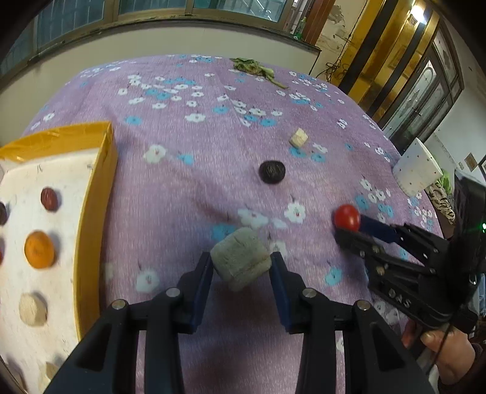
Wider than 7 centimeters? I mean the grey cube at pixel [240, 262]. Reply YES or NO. NO
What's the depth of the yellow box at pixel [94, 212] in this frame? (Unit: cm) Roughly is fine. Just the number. 10
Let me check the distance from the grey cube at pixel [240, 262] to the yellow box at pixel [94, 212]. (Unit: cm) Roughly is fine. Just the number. 11
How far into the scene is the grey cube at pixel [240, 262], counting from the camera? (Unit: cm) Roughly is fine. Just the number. 10
